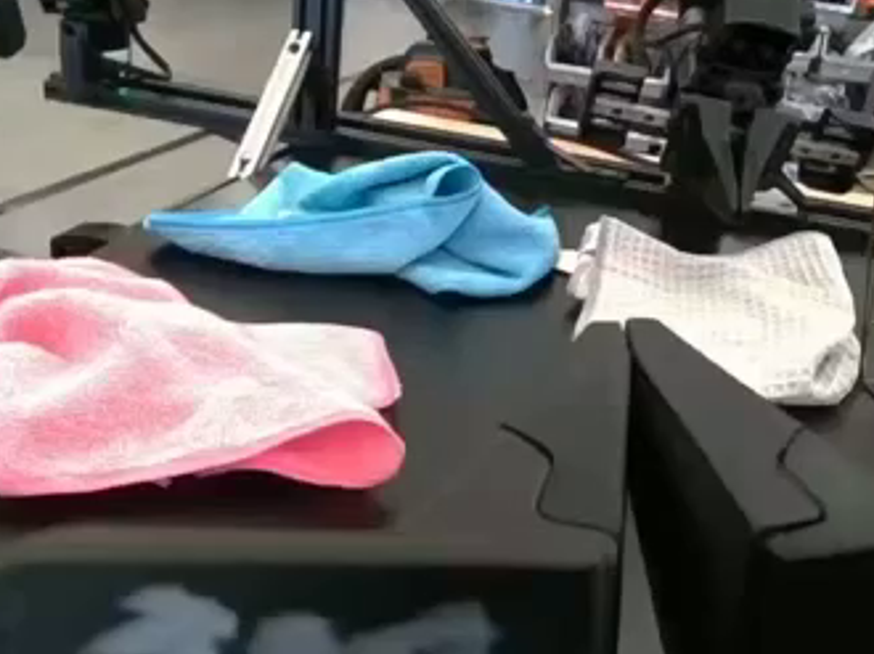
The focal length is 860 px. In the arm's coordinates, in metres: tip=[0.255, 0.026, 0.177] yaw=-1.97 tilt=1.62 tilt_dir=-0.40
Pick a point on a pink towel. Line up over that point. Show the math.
Pink towel: at (99, 387)
Spot straight below the gripper: below the picture
Error right in the picture ≈ -0.169 m
Error up in the picture ≈ 0.210 m
Picture right, in the arm's axes = (cos(yaw), sin(yaw)) = (cos(-1.97), sin(-1.97)) = (-0.389, -0.921)
Picture up, in the arm's axes = (-sin(yaw), cos(yaw)) = (0.921, -0.389)
Move = error right · picture right + error up · picture up = -0.169 · (-0.389, -0.921) + 0.210 · (0.921, -0.389) = (0.259, 0.074) m
Target = tip + move = (0.255, 0.026) + (0.259, 0.074) = (0.514, 0.100) m
Length of the move = √(0.259² + 0.074²) = 0.269 m
Lined up already (within 0.02 m)? 0.269 ≥ 0.02, so no
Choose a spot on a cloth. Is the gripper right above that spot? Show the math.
Cloth: at (406, 218)
Spot straight below the gripper: below the picture
Error right in the picture ≈ -0.073 m
Error up in the picture ≈ 0.415 m
Picture right, in the arm's axes = (cos(yaw), sin(yaw)) = (cos(-1.97), sin(-1.97)) = (-0.389, -0.921)
Picture up, in the arm's axes = (-sin(yaw), cos(yaw)) = (0.921, -0.389)
Move = error right · picture right + error up · picture up = -0.073 · (-0.389, -0.921) + 0.415 · (0.921, -0.389) = (0.411, -0.094) m
Target = tip + move = (0.255, 0.026) + (0.411, -0.094) = (0.666, -0.068) m
Length of the move = √(0.411² + (-0.094)²) = 0.422 m
Lined up (within 0.02 m)? 0.422 ≥ 0.02, so no
